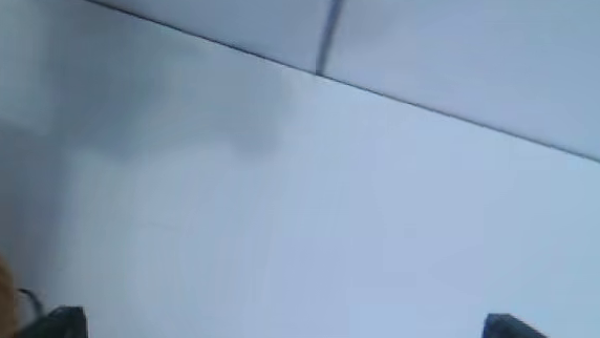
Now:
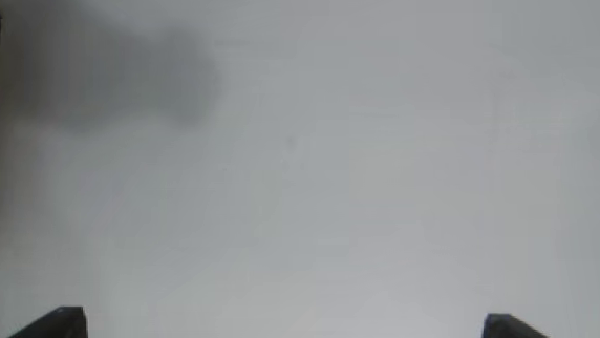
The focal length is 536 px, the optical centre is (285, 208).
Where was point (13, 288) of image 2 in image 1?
out of view
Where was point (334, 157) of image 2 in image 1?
out of view
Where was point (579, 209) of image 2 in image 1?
out of view
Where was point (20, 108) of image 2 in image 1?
out of view
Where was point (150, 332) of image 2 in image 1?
out of view
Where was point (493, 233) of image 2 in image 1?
out of view
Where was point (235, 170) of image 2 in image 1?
out of view
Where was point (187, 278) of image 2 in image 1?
out of view
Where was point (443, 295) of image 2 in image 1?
out of view
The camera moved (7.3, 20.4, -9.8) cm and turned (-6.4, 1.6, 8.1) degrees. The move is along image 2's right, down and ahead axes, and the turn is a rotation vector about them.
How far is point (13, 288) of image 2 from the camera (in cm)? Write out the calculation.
In image 1: out of view, so can't triangulate
Estimated depth ~ 37.8 cm
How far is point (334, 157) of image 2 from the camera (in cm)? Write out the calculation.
In image 1: out of view, so can't triangulate
Estimated depth ~ 38.7 cm
